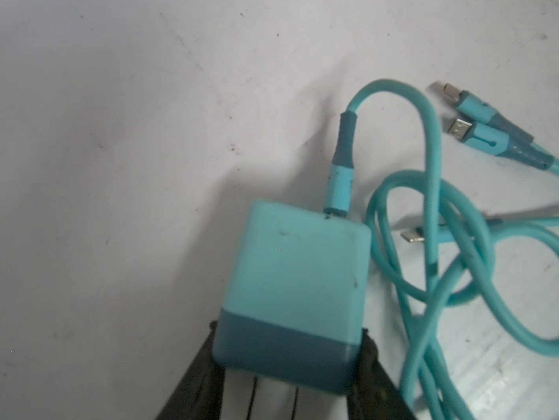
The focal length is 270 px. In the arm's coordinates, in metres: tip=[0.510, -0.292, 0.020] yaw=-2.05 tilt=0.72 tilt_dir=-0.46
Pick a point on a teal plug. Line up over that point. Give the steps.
Teal plug: pixel (294, 284)
Where the gripper would land: (280, 341)
Offset right in the image ≈ 0.004 m
Offset up in the image ≈ 0.020 m
Image right, in the arm's axes = (cos(yaw), sin(yaw)) = (cos(-2.05), sin(-2.05)) = (-0.461, -0.887)
Image up, in the arm's axes = (-sin(yaw), cos(yaw)) = (0.887, -0.461)
Move = offset right × image right + offset up × image up = 0.004 × (-0.461, -0.887) + 0.020 × (0.887, -0.461) = (0.016, -0.013) m
Target = tip + move = (0.510, -0.292) + (0.016, -0.013) = (0.526, -0.305) m
Distance to move = √(0.016² + (-0.013)²) = 0.021 m
Already lined up (within 0.02 m)? 0.021 ≥ 0.02, so no
